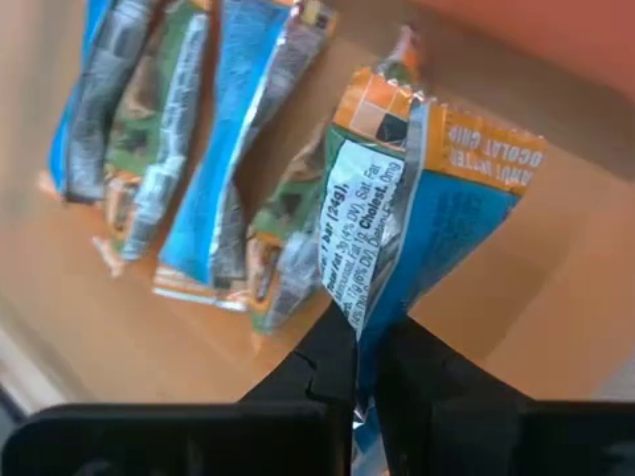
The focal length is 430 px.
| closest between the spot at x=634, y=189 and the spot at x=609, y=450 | the spot at x=609, y=450 |
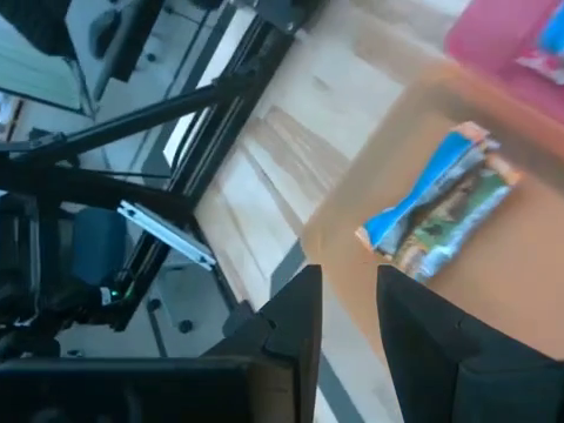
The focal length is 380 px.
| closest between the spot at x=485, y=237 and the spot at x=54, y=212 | the spot at x=485, y=237 |
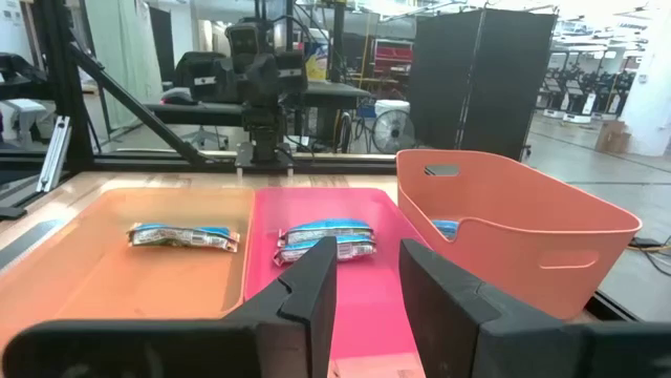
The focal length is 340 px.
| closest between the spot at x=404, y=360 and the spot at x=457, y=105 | the spot at x=404, y=360 |
